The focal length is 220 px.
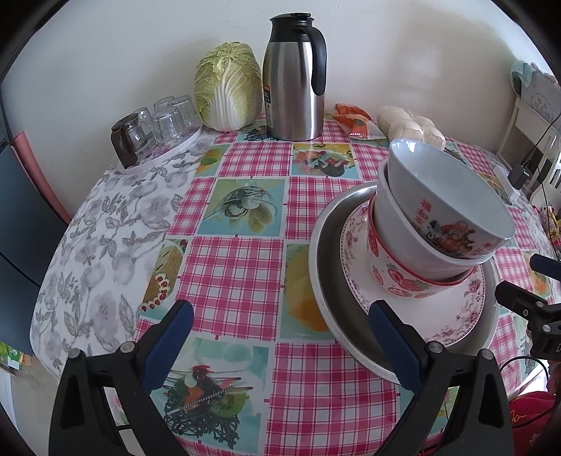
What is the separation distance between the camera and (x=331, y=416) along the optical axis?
0.146 meters

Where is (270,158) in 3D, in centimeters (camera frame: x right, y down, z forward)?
(-1.6, -14.8, 36.8)

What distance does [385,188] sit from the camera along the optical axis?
0.131 metres

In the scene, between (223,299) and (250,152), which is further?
(250,152)

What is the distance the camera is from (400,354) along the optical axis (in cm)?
6.9

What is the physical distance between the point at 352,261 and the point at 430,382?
159mm

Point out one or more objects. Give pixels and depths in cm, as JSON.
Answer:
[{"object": "steel thermos jug", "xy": [295, 81], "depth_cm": 31.4}, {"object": "strawberry-print bowl", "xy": [396, 281], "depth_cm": 14.9}, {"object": "white bowl", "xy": [403, 239], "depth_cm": 12.1}, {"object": "floral plate", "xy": [431, 316], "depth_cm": 16.5}, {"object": "cabbage", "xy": [228, 88], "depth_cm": 33.7}, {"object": "metal pan", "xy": [330, 274], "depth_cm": 17.8}]

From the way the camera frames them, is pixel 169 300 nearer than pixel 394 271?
No

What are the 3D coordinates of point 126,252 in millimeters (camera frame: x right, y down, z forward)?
(-237, 17, 272)

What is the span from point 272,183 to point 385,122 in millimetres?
312

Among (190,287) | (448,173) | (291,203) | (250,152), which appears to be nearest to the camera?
(448,173)

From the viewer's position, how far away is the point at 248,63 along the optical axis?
1.028 ft

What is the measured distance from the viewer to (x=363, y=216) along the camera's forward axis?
226mm

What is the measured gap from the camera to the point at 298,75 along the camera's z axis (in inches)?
12.04

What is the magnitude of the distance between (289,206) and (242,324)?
0.568 feet

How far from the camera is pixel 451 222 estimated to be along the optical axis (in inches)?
3.39

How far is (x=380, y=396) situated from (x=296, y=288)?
0.494 ft

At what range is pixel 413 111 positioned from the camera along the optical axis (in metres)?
0.472
